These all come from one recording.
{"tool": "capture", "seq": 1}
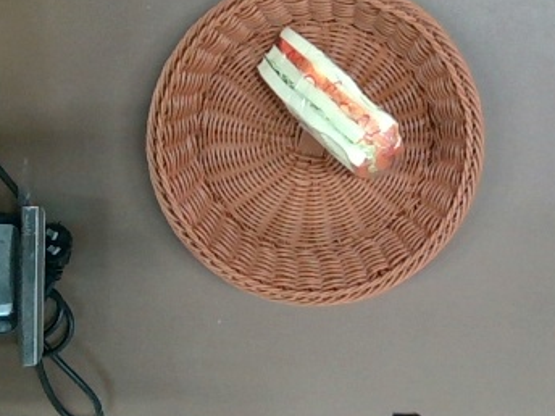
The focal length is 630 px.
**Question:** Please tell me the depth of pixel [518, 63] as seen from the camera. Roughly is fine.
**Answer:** 57 centimetres

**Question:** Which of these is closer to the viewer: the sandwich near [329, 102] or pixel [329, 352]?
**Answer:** The sandwich near [329, 102]

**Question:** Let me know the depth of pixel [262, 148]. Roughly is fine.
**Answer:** 59 centimetres

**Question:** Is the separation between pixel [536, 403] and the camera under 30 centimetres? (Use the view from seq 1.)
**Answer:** No

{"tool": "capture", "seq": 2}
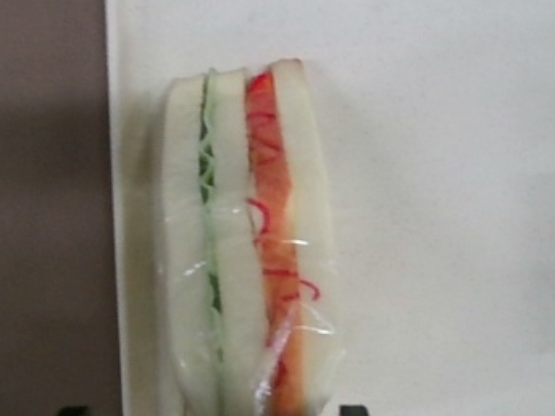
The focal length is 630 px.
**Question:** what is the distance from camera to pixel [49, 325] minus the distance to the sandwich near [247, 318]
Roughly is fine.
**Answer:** 9 centimetres

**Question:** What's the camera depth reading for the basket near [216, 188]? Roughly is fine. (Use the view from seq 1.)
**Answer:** 59 centimetres

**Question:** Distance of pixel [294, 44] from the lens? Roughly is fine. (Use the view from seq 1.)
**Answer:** 54 centimetres

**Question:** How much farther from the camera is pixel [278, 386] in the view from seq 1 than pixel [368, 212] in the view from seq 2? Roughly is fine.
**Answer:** 43 centimetres

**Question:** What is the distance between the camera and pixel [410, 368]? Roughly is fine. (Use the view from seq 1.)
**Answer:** 65 centimetres

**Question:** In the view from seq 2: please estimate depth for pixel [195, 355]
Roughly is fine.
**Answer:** 16 centimetres

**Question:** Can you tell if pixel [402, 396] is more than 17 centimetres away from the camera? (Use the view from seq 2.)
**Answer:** Yes

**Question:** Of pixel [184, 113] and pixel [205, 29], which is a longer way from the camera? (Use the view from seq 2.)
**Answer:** Pixel [205, 29]

